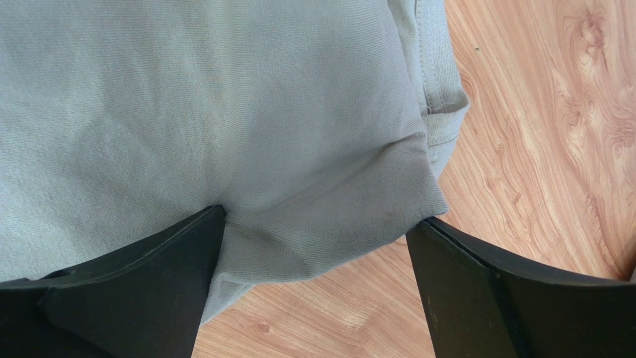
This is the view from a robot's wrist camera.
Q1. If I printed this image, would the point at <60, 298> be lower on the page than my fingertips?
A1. Yes

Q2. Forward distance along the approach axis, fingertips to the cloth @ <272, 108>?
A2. About 2.9 cm

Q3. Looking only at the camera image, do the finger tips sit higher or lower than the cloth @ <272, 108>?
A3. Lower

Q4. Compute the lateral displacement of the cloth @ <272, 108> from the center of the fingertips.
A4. Left 1.7 cm

